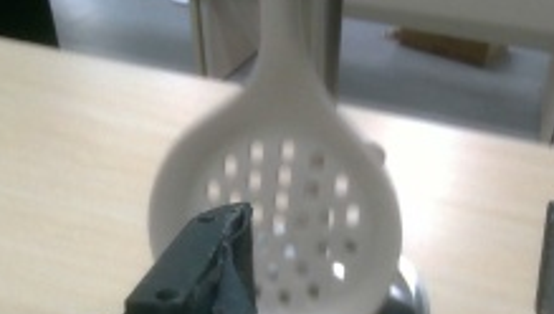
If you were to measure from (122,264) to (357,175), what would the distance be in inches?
8.29

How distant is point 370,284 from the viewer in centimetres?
23.0

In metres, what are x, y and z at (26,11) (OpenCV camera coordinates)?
(-0.668, -0.388, 1.623)

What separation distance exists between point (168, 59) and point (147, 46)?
16.0 cm

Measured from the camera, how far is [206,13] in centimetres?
175.7

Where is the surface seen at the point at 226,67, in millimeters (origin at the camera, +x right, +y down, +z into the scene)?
(-160, -295, 1905)

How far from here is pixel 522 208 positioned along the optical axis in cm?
41.1

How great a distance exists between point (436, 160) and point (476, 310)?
0.170 metres

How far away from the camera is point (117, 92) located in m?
0.576

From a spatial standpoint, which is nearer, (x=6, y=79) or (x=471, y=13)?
(x=6, y=79)

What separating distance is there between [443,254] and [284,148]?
0.646 feet

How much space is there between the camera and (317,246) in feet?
0.770

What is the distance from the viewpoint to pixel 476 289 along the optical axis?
1.118 ft

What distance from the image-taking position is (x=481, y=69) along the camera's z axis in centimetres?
220.3

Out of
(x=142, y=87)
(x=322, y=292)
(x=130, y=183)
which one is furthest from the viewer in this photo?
(x=142, y=87)

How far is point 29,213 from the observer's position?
1.377 ft

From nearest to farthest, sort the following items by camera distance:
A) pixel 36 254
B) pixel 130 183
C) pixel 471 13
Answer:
1. pixel 36 254
2. pixel 130 183
3. pixel 471 13

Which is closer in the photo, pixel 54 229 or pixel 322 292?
pixel 322 292

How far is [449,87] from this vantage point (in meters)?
2.063

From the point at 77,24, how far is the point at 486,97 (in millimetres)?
1725

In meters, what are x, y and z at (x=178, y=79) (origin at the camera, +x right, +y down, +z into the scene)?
(-0.100, -0.079, 0.601)

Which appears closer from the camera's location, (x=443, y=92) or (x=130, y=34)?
(x=443, y=92)

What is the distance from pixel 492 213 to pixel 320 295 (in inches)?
8.84
